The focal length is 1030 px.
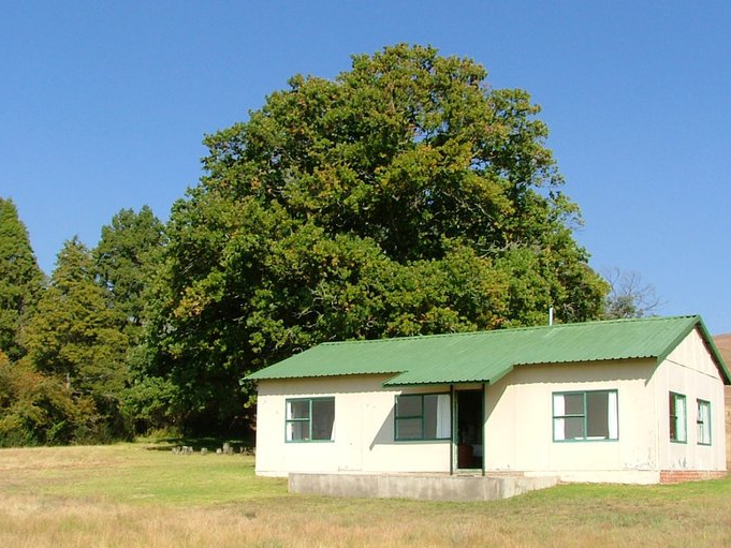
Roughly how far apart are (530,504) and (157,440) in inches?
1543

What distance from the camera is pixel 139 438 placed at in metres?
57.9

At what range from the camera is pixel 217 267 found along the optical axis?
38129 mm

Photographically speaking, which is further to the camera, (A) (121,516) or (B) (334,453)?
(B) (334,453)

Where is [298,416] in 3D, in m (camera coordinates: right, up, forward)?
(-1.95, -4.19, 30.17)

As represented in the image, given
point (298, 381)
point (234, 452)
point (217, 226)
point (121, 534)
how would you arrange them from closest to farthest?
point (121, 534), point (298, 381), point (217, 226), point (234, 452)

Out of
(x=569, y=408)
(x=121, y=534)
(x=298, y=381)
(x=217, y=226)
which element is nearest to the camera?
(x=121, y=534)

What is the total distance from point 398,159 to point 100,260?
31.0 m

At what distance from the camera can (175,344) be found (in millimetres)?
41375

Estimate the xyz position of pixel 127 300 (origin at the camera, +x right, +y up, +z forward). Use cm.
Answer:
(-1406, -158, 6093)

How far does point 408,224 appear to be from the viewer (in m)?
39.9

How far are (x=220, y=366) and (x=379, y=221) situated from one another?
885 cm

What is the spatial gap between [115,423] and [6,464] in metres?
20.4

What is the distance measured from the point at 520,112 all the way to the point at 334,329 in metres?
12.0

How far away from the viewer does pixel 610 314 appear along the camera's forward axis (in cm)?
5641

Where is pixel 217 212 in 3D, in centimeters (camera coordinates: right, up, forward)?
(-536, 221, 3725)

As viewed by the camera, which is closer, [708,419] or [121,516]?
[121,516]

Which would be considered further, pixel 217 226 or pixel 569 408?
pixel 217 226

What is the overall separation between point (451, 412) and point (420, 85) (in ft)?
56.1

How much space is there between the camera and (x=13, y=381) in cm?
4975

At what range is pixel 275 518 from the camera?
725 inches

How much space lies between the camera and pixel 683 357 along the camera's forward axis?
26212 mm

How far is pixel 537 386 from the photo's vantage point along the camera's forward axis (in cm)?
2544
